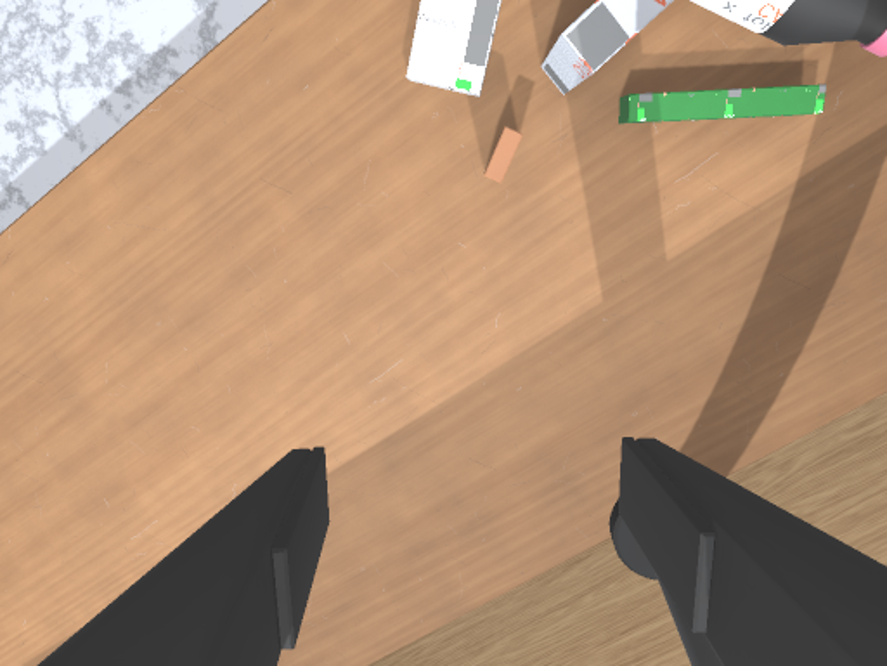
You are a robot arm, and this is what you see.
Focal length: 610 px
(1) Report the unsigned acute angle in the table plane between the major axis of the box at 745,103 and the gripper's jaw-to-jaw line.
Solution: 2 degrees
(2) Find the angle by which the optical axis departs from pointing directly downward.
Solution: 17 degrees
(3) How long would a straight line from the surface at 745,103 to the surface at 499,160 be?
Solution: 6 inches
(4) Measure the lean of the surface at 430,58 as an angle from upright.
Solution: 90 degrees
